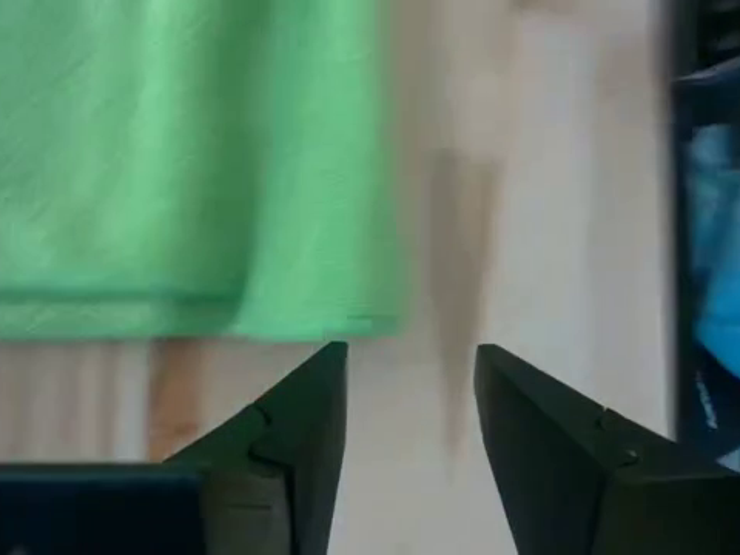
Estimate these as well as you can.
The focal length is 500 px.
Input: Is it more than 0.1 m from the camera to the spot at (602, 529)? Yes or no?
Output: No
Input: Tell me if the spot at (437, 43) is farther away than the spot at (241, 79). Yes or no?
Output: Yes
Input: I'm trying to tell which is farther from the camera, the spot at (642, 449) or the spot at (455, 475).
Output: spot at (455, 475)
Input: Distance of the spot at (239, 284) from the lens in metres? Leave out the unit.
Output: 0.155
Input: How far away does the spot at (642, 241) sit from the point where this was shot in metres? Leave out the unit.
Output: 0.230
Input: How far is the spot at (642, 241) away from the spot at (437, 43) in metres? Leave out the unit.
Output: 0.130
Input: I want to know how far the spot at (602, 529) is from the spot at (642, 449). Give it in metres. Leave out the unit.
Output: 0.011
